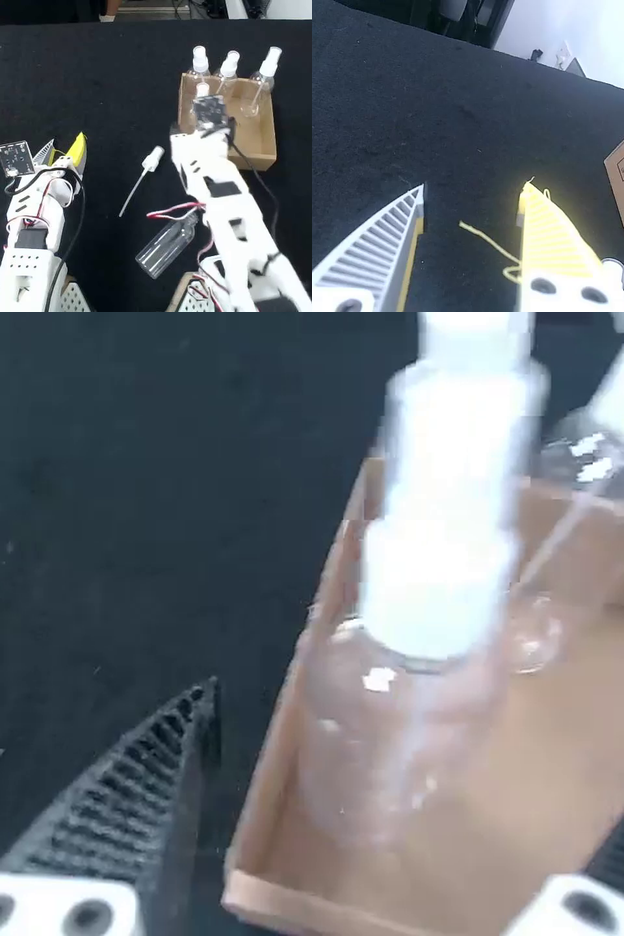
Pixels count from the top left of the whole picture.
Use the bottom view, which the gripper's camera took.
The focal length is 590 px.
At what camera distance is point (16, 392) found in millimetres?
286

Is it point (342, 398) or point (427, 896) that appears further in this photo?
point (342, 398)

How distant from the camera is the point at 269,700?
8.20 inches

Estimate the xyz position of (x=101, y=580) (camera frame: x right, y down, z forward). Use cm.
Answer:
(-8.4, -1.7, 23.3)

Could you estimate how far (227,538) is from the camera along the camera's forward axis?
243 mm

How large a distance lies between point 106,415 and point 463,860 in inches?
9.59

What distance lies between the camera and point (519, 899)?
0.178 metres

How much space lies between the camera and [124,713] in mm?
206

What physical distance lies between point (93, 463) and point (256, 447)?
0.074 meters

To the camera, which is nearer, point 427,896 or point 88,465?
point 427,896

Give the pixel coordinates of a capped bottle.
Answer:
[432,571]

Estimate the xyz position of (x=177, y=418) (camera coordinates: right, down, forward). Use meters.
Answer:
(-0.064, -0.098, 0.277)

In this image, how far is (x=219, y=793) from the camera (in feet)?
0.630

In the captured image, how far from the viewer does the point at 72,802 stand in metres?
0.091

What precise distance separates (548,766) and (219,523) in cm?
15.5

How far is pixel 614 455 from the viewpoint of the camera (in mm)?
157

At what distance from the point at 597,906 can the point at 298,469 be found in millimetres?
218

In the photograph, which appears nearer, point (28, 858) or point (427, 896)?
point (28, 858)
